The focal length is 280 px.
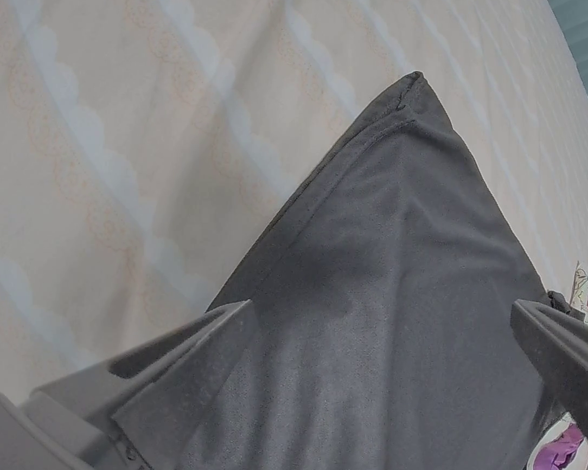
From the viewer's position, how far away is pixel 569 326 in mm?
57

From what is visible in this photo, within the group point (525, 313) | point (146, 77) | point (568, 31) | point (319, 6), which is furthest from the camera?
point (568, 31)

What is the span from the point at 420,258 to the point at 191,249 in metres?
0.156

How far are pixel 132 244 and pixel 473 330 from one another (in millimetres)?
281

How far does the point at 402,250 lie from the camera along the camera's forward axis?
0.636 ft

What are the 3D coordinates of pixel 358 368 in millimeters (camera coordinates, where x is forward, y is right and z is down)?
(187, 39, 92)

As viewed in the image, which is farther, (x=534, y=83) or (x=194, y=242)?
(x=534, y=83)

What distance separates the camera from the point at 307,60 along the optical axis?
0.559 feet

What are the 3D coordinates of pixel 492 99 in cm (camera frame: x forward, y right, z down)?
(26.5, 24.3, -16.4)

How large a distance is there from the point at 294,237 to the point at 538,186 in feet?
1.308

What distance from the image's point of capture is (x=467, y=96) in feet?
0.793

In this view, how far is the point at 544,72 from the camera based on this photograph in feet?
1.208

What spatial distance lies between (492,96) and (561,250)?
0.326 m

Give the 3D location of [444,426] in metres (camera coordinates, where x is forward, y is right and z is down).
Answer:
(0.228, 0.127, 0.194)

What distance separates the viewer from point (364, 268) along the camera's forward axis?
184mm

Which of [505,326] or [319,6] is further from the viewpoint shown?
[505,326]

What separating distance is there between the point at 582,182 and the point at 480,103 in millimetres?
543

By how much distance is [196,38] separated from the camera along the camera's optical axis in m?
0.142

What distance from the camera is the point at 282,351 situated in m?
0.168

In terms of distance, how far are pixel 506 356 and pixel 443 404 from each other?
118 millimetres

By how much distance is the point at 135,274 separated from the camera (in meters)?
0.142

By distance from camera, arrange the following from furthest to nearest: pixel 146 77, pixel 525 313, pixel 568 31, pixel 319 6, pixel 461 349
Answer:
pixel 568 31, pixel 461 349, pixel 319 6, pixel 146 77, pixel 525 313

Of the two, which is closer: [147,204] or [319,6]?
[147,204]
